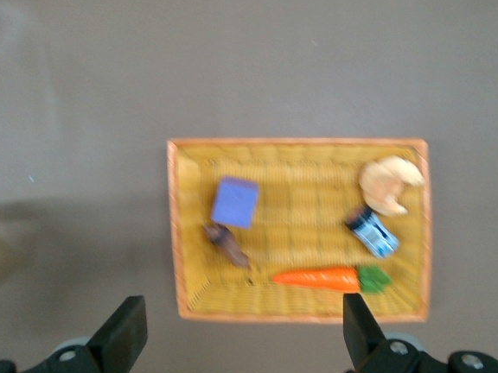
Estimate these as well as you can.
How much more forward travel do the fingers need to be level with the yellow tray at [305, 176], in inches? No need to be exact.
About 16 inches.

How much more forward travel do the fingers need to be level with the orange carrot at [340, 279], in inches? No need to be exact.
About 15 inches.

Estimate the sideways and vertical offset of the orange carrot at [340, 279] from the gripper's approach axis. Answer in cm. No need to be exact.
Right: 13 centimetres, then down: 15 centimetres.

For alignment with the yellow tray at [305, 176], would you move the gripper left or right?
Right.

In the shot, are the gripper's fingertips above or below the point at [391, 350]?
Above.

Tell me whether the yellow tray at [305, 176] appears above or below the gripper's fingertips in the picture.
Above.

